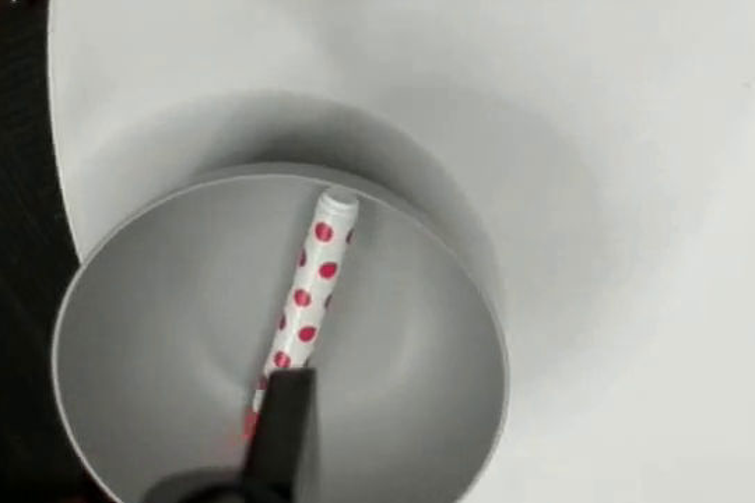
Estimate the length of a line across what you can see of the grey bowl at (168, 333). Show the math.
True size ≈ 16.8 cm
Edge pixels: (60, 310), (505, 391)
Size in pixels = √((505 - 60)² + (391 - 310)²) = 452 px
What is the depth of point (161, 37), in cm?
39.2
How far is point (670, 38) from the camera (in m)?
0.396
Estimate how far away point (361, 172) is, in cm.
42.0
